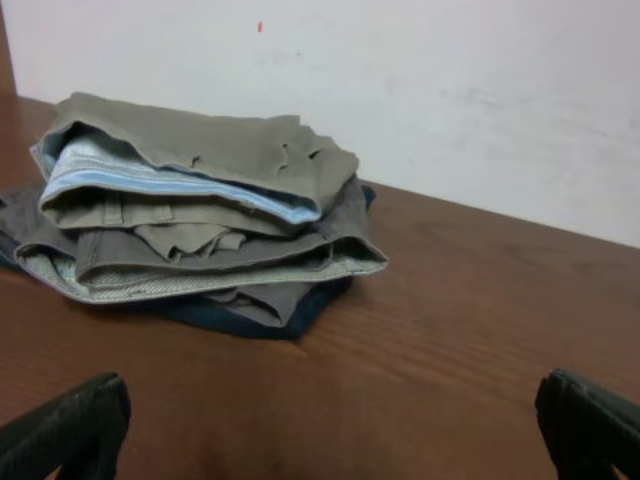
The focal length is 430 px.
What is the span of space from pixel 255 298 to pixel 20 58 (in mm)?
566

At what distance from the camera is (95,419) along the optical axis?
8.4 cm

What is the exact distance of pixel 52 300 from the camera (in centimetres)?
32.5

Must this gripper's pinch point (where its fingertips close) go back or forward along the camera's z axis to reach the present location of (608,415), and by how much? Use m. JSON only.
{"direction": "back", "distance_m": 0.024}

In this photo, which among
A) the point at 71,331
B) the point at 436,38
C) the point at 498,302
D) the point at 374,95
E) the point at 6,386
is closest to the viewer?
the point at 6,386

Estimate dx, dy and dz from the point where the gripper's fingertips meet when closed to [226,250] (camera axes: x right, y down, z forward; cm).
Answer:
(-6.5, -2.7, 19.7)

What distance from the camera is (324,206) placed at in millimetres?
323

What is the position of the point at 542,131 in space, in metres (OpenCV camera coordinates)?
(0.282, -0.138, 0.537)

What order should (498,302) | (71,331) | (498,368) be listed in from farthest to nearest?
(498,302) > (498,368) > (71,331)

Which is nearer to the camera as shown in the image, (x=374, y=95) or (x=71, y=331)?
(x=71, y=331)

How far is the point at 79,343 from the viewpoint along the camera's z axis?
0.976 ft

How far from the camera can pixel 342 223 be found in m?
0.315

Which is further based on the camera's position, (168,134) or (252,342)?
(168,134)

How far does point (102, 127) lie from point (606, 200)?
1.991ft

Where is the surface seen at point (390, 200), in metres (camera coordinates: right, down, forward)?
(0.094, -0.052, 0.574)

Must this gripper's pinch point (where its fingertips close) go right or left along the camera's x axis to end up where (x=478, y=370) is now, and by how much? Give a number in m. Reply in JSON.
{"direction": "right", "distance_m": 0.124}

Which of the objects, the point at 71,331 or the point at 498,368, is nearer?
the point at 71,331

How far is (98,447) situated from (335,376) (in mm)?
240

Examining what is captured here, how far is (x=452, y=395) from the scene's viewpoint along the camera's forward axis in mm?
316

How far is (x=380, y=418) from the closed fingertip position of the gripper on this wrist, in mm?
215

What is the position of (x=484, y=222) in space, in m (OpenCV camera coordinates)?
(0.221, -0.024, 0.572)

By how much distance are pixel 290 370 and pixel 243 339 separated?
43 mm

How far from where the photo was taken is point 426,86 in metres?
0.530

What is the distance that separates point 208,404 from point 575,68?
0.526 meters

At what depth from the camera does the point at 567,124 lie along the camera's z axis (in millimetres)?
528

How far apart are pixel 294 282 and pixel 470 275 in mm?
235

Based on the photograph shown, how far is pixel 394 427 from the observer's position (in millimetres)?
285
